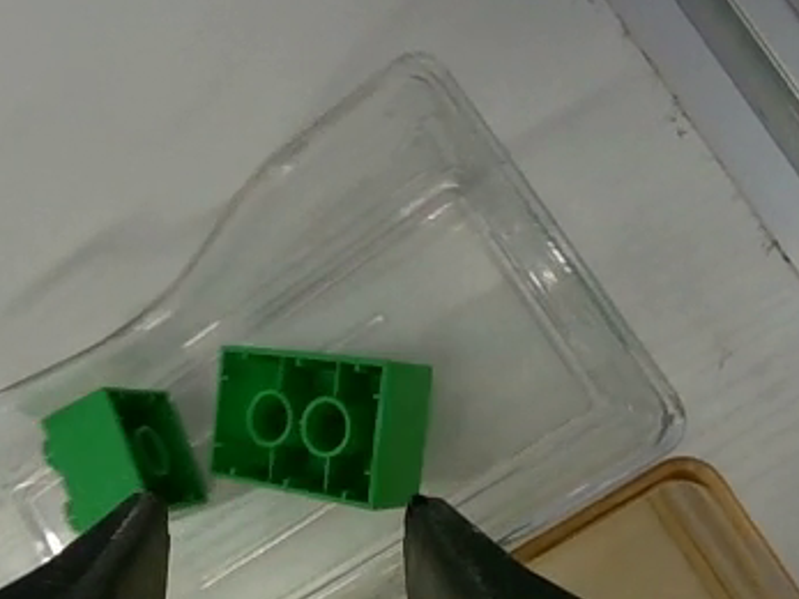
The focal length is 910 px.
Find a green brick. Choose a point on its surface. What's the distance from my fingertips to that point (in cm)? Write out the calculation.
Where the fingertips would meet: pixel (282, 515), depth ~ 14.9 cm
Green brick: pixel (314, 425), depth ~ 19.3 cm
Ahead = object depth - fingertip depth = 19.3 - 14.9 = 4.4 cm
Right of the fingertips ~ 0.7 cm
Down from the fingertips ~ -1.3 cm
Distance = sqrt(ahead**2 + right**2 + down**2) = sqrt(4.4**2 + 0.7**2 + (-1.3)**2) = 4.6 cm
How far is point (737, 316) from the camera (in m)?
0.199
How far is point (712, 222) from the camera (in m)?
0.201
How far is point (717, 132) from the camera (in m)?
0.207
